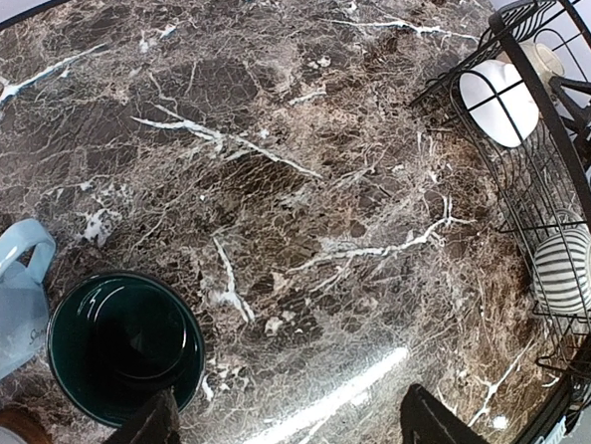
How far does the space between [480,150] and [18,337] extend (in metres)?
0.47

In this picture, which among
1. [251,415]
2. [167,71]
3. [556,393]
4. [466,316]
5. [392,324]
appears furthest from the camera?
[556,393]

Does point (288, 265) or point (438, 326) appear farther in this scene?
point (438, 326)

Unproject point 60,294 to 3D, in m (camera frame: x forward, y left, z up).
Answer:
(0.213, 0.179, -0.055)

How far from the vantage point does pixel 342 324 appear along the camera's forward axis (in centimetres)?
28.3

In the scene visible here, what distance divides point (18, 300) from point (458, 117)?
0.45m

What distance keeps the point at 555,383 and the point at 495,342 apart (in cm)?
19.7

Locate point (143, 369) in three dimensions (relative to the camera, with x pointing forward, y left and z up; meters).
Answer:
(0.218, 0.111, -0.109)

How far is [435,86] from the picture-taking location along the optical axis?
1.151 ft

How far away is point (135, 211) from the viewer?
0.24 meters

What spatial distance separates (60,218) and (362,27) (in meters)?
0.37

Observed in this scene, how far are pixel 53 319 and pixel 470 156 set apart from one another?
1.392 ft

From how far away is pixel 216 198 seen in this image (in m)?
0.27

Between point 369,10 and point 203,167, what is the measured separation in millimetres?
289

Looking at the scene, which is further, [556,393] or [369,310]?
[556,393]

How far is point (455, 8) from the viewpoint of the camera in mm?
428

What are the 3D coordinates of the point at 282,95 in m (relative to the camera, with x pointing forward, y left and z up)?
(0.299, 0.012, 0.116)

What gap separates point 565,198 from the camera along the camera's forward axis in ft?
1.46

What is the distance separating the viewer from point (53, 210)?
22.1cm

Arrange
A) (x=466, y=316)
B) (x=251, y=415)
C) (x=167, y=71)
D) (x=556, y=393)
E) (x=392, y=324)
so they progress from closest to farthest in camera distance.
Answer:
(x=251, y=415), (x=167, y=71), (x=392, y=324), (x=466, y=316), (x=556, y=393)

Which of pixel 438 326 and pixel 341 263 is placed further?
pixel 438 326

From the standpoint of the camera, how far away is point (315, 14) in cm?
33.0

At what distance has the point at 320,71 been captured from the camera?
318 millimetres
